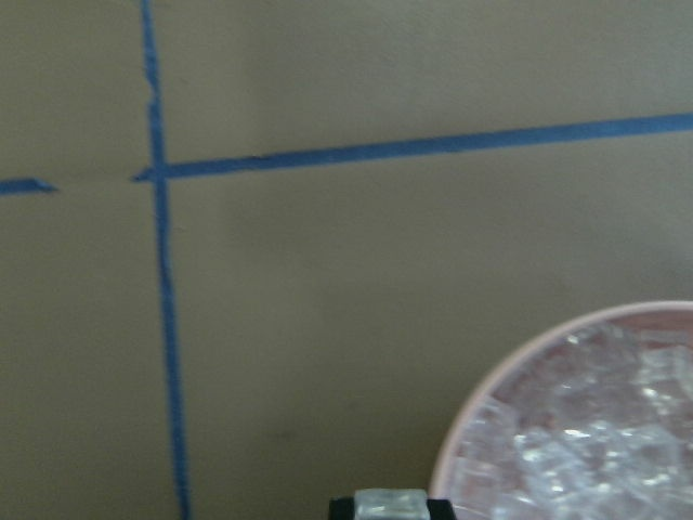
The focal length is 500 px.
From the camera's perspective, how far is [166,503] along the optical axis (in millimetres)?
342

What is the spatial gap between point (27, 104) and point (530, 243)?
36.4cm

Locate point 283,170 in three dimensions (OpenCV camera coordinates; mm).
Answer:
(-43, -59, 335)

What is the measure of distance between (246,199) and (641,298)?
25.6 cm

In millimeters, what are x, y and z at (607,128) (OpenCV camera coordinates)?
(159, -80, 306)

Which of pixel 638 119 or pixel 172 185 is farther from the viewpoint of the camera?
pixel 172 185

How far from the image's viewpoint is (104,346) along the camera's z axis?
0.35 metres

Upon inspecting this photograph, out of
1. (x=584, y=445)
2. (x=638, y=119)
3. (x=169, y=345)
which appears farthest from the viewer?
(x=169, y=345)

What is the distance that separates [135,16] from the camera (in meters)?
0.35

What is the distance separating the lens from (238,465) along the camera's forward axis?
33.5 cm

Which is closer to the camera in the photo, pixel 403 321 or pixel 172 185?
pixel 403 321

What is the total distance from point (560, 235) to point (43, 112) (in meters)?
0.37

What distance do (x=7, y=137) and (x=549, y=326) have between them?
39.9 cm

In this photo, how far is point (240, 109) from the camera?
34.0cm

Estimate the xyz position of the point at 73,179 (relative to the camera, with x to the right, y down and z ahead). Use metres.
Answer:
(-0.196, -0.056, 0.356)

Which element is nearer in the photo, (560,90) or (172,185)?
(560,90)

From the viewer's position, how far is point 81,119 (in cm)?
35.6

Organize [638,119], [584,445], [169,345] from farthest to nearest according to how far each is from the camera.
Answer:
[169,345] → [638,119] → [584,445]

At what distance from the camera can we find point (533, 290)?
12.22 inches

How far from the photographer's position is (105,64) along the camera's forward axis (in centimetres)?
35.4

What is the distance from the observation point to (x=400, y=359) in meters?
0.32

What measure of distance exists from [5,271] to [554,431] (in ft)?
1.24

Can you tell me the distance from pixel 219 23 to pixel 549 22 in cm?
21.7
